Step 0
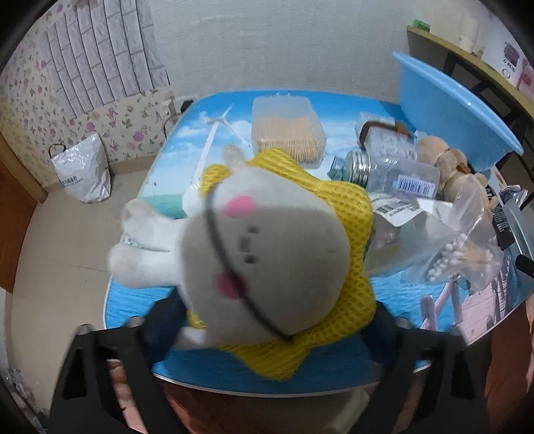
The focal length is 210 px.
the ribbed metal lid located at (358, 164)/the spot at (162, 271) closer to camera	The spot at (162, 271).
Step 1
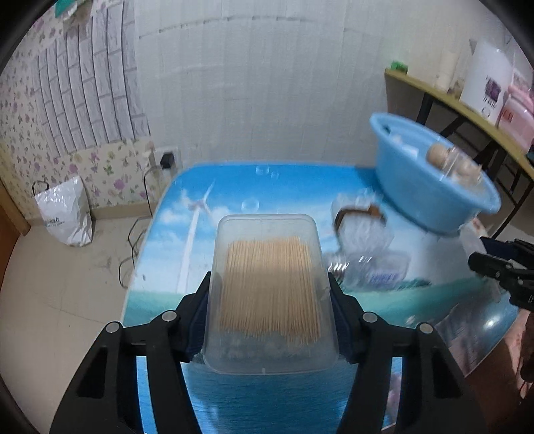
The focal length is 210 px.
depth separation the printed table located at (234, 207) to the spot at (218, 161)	21 in.
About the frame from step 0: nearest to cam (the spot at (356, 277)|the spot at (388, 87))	The spot at (356, 277).
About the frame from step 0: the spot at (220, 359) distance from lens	4 in.
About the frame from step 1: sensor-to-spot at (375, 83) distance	22 in.
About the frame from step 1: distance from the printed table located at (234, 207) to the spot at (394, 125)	13 in.
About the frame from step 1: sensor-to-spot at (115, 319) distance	23 in.
